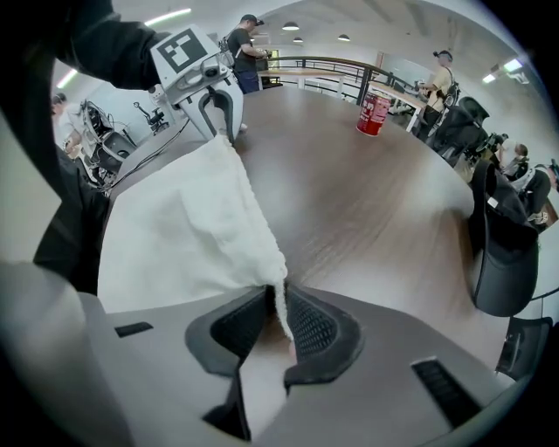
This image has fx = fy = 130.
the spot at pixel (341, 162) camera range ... 177 millimetres
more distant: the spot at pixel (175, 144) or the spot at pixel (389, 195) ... the spot at pixel (175, 144)
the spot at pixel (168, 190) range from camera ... 155 millimetres
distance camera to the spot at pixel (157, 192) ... 158 millimetres
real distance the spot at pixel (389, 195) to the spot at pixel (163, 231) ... 303 millimetres
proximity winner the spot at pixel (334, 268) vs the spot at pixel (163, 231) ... the spot at pixel (334, 268)
